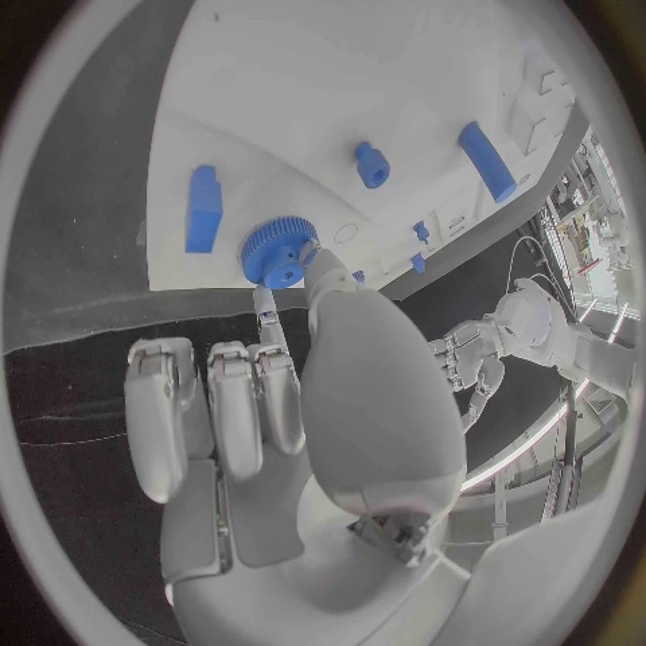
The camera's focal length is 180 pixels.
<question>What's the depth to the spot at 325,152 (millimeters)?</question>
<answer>About 67mm.</answer>
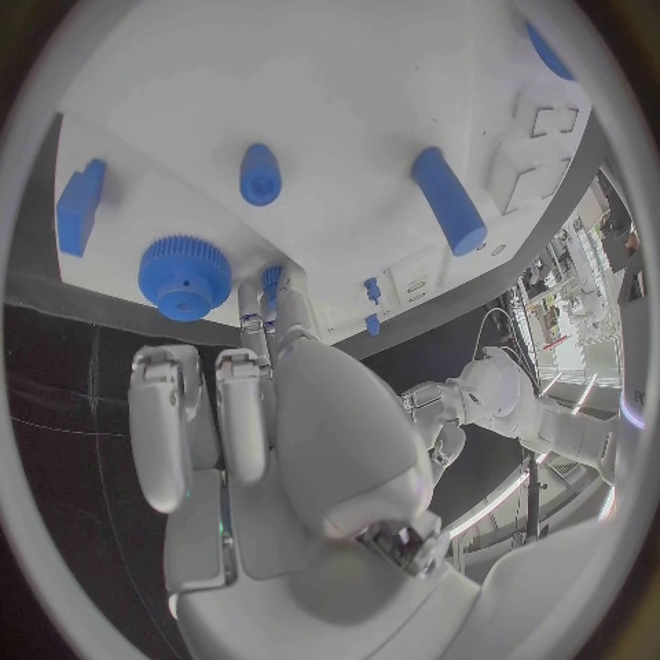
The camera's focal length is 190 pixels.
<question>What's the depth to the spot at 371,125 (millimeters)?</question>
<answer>About 55mm.</answer>
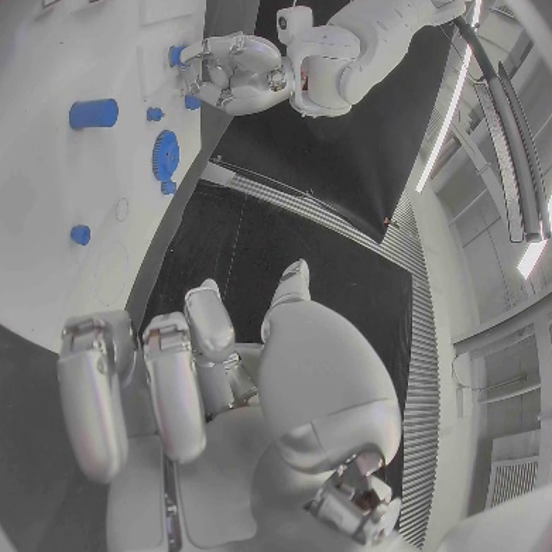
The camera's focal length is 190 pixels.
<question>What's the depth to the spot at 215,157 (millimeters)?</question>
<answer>About 952mm.</answer>
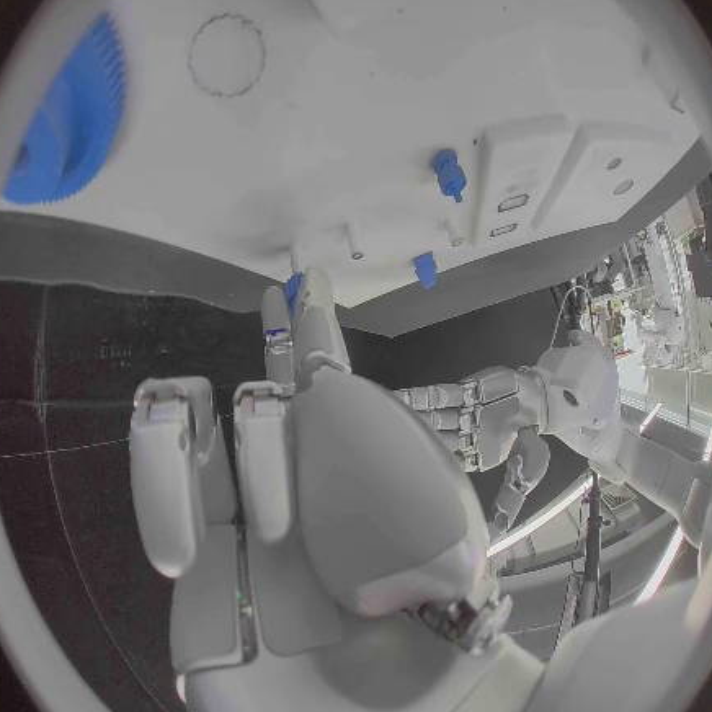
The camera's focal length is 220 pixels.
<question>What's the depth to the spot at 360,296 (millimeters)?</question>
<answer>About 292mm.</answer>
